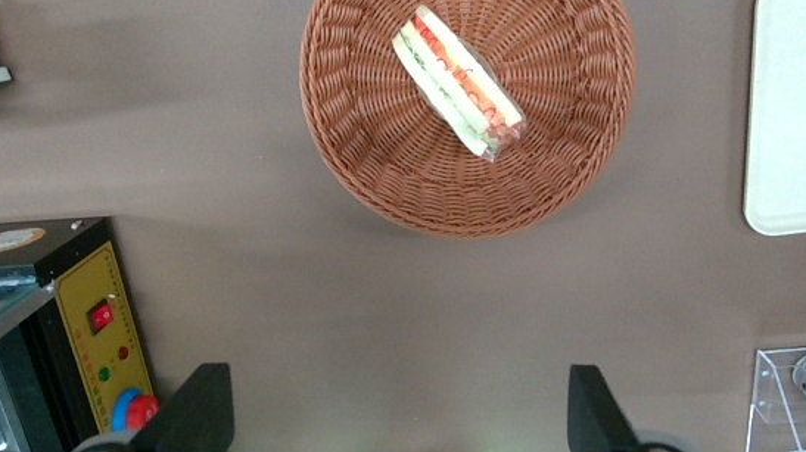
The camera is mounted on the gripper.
What is the Euclidean distance from the gripper fingertips to the sandwich? Reply in plain English. 13.1 in.
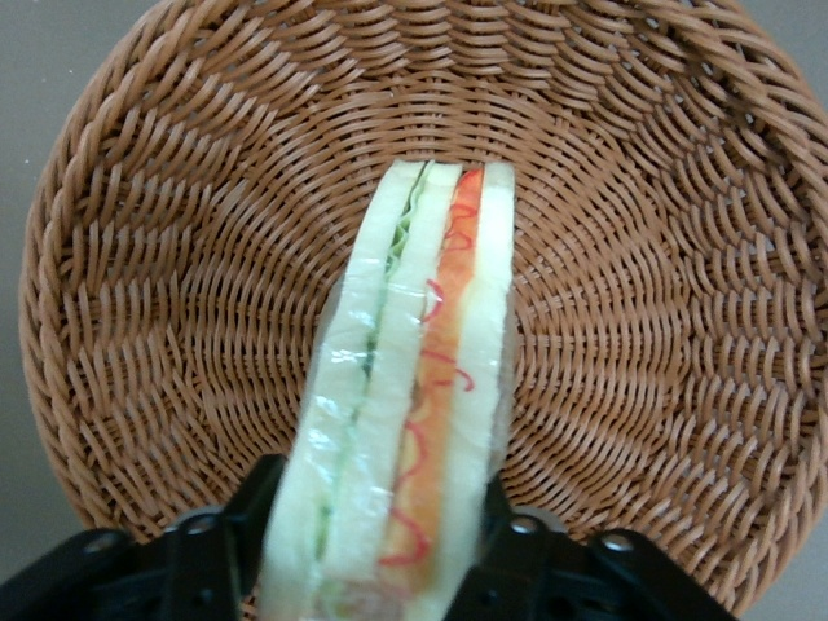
What is the Euclidean distance from the gripper fingertips to the sandwich near column 406, row 401? Reply in plain English. 1.6 in.
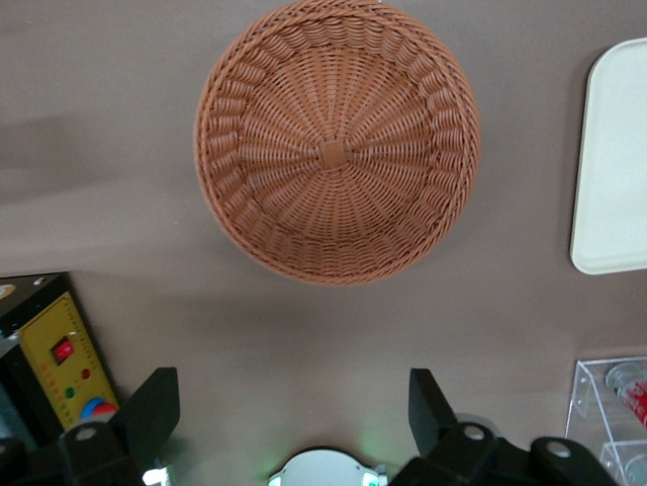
What is the Euclidean distance from the gripper fingertips to the basket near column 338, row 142? Reply in plain English. 12.8 in.
